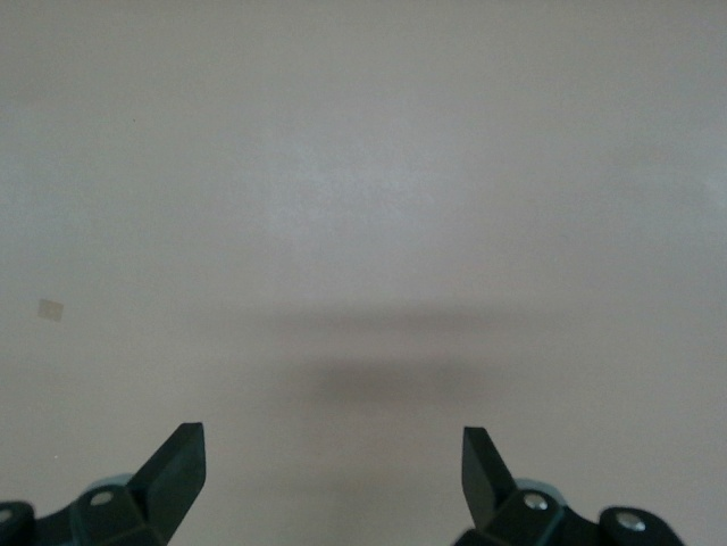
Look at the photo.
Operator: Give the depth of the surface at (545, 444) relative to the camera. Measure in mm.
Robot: Approx. 563 mm
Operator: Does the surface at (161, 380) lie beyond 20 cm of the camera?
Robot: Yes
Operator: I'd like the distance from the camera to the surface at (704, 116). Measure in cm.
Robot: Approx. 53.1 cm
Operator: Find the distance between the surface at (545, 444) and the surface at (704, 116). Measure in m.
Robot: Approx. 0.450 m
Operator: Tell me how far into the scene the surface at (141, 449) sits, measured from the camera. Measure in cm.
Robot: Approx. 56.6 cm
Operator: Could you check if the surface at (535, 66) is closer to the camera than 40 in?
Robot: Yes
